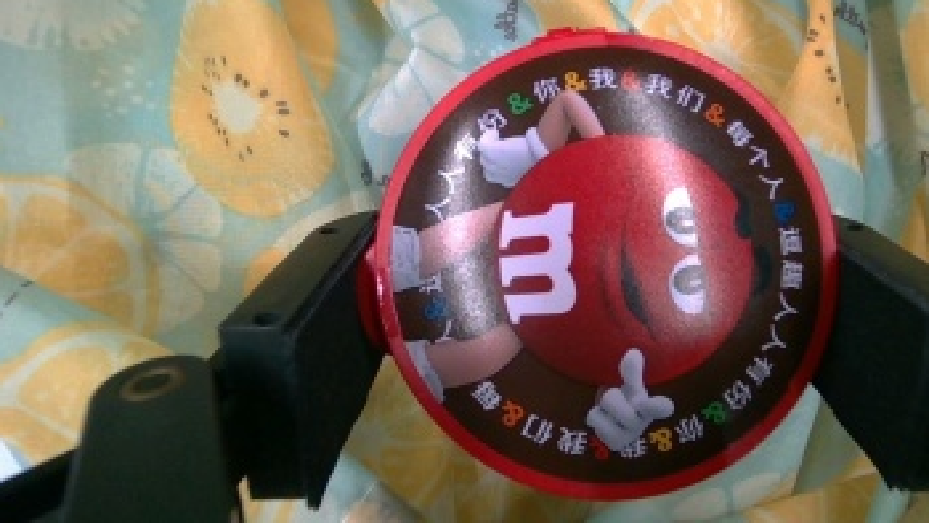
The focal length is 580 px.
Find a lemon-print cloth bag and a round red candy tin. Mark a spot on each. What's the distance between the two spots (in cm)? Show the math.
Lemon-print cloth bag: at (229, 33), depth ≈ 11.1 cm
Round red candy tin: at (609, 245), depth ≈ 8.0 cm
Gap across the image ≈ 8.0 cm
Depth gap = 11.1 − 8.0 = 3.1 cm
Distance = √(gap across the image² + depth gap²) = √(8.0² + 3.1²) = 8.6 cm
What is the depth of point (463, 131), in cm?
8.0
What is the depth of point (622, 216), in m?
0.080
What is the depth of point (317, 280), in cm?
7.4
